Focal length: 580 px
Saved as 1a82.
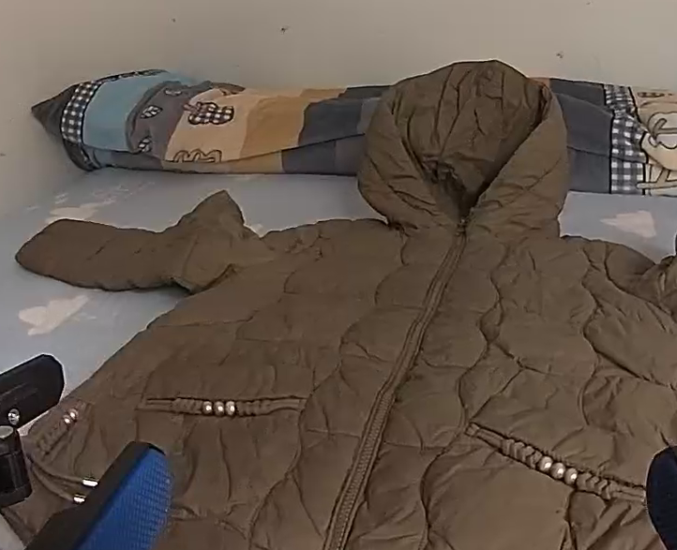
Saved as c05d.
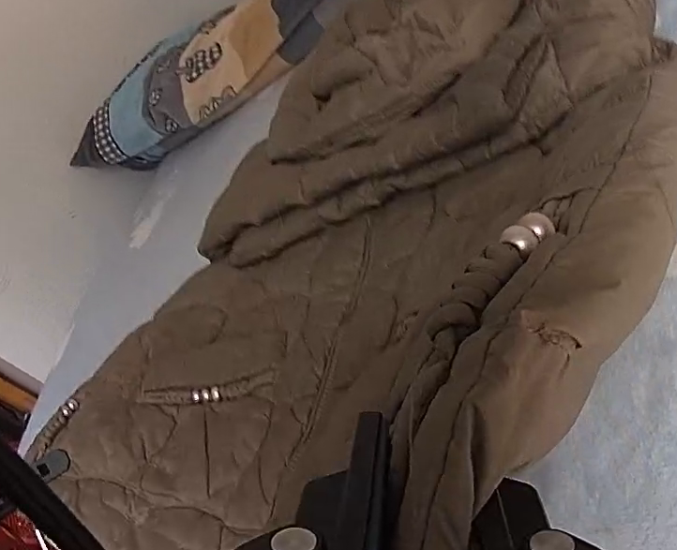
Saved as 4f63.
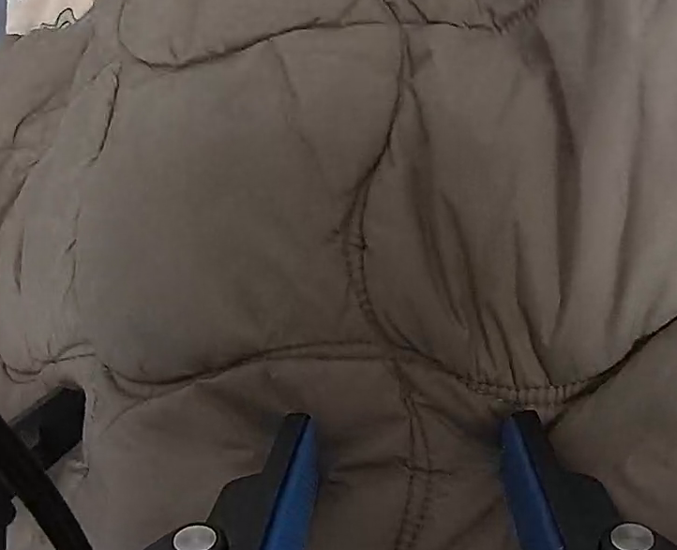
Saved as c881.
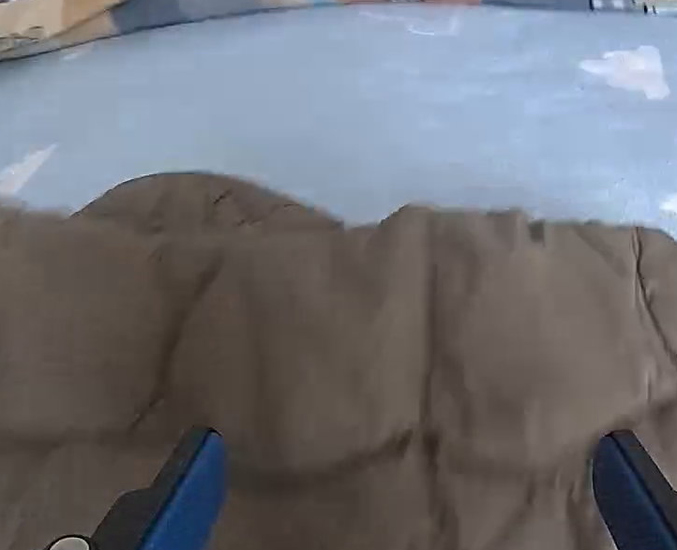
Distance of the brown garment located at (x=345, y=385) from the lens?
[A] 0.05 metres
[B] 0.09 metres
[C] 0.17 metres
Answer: [C]
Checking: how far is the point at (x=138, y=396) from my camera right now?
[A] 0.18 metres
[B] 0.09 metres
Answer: [A]
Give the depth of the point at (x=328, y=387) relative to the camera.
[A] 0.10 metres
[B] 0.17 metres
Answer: [B]
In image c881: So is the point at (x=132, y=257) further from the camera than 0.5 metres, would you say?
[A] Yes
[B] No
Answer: [B]
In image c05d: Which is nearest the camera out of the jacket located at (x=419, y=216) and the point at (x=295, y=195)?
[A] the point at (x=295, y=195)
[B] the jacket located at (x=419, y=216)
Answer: [B]
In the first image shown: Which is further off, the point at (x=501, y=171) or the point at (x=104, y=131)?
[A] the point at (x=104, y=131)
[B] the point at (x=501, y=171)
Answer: [A]
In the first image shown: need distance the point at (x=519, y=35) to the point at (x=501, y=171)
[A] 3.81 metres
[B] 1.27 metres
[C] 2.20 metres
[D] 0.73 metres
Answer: [D]
